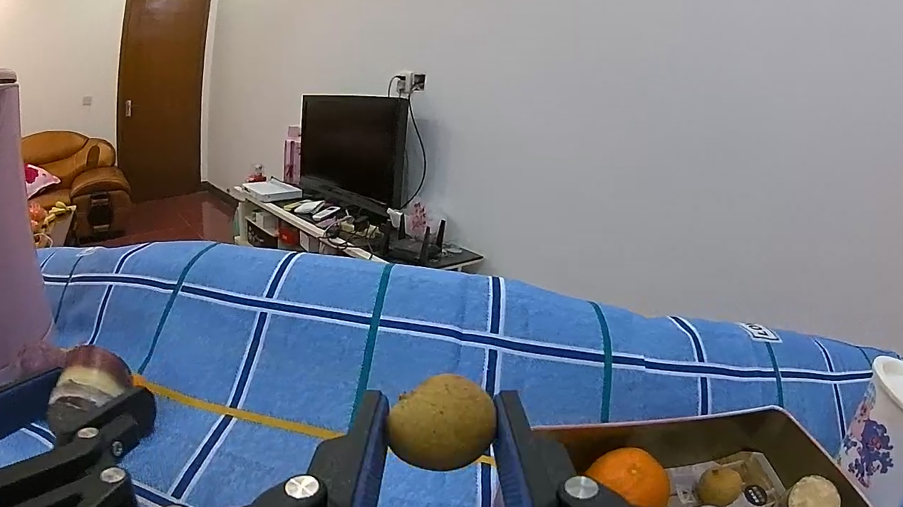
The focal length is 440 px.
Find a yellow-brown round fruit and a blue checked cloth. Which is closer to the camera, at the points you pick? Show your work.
Yellow-brown round fruit: at (440, 425), depth ≈ 10.4 cm
Blue checked cloth: at (266, 332), depth ≈ 27.8 cm
Compare the depths: 10.4 < 27.8
Answer: yellow-brown round fruit
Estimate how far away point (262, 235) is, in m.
2.219
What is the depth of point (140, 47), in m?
2.933
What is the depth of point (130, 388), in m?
0.133
